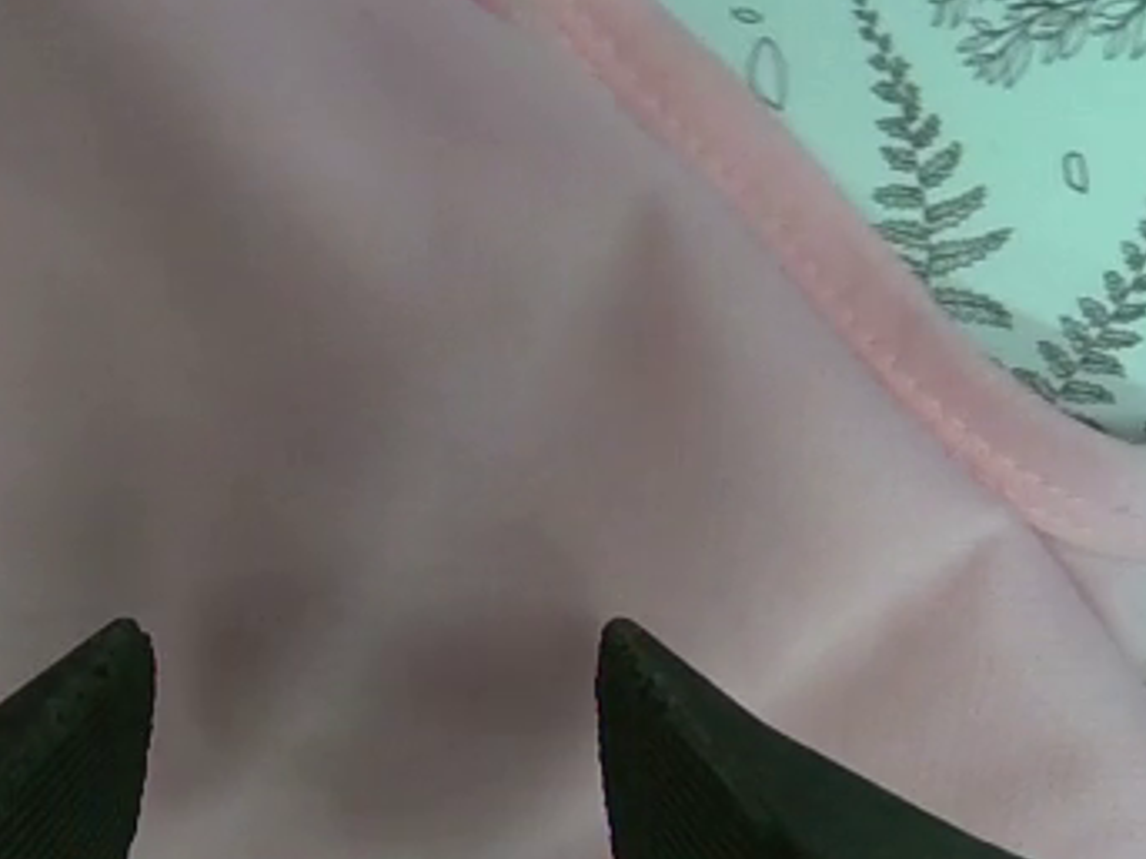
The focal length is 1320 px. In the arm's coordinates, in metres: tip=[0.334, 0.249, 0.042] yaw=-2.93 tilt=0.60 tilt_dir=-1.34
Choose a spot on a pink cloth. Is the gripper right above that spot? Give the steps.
Pink cloth: at (379, 673)
Going straight down, the gripper lands at: (372, 617)
Gap right in the image ~ 0.000 m
Gap up in the image ~ -0.007 m
Image right, in the arm's axes = (cos(yaw), sin(yaw)) = (cos(-2.93), sin(-2.93)) = (-0.978, -0.210)
Image up, in the arm's axes = (-sin(yaw), cos(yaw)) = (0.210, -0.978)
Move = gap right * image right + gap up * image up = 0.000 * (-0.978, -0.210) + (-0.007) * (0.210, -0.978) = (-0.001, 0.007) m
Target = tip + move = (0.334, 0.249) + (-0.001, 0.007) = (0.333, 0.256) m
Length of the move = sqrt((-0.001)**2 + 0.007**2) = 0.007 m
Lined up (within 0.02 m)? 0.007 < 0.02, so yes
